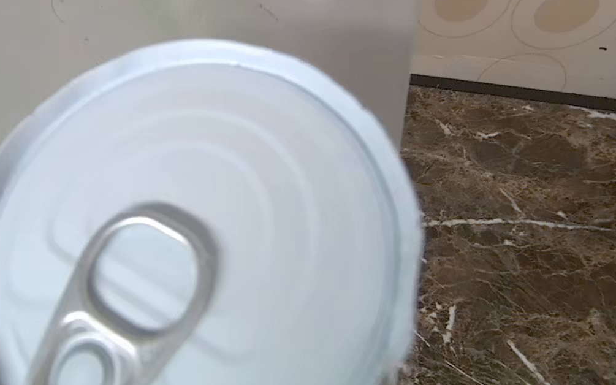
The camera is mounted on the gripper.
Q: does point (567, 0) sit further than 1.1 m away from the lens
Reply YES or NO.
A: NO
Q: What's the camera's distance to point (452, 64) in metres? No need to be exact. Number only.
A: 0.64
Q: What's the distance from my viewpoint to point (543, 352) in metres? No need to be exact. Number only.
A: 0.47
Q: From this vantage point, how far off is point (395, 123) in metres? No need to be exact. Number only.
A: 0.15
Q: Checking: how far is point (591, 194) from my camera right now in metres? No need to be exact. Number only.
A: 0.56
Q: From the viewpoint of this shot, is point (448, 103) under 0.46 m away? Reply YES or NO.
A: NO
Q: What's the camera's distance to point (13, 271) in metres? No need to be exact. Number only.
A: 0.07
